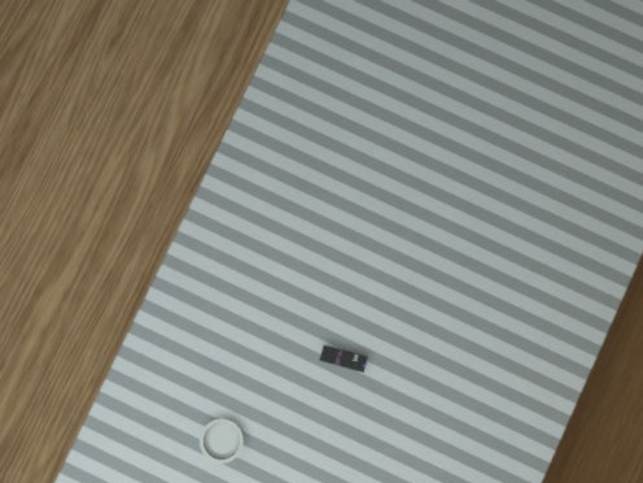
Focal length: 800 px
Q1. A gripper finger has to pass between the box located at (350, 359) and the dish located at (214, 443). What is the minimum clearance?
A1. about 13.6 cm

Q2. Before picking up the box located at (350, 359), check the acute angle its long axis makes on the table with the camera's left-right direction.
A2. about 15 degrees

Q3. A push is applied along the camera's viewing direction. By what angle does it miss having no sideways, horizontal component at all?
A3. about 5 degrees

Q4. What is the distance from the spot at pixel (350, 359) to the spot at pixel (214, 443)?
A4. about 21.1 cm

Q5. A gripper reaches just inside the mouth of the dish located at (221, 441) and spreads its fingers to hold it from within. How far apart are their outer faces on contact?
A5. about 4.8 cm

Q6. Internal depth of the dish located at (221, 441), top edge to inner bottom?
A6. about 1.0 cm

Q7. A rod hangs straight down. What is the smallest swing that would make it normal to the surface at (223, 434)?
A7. about 1 degree

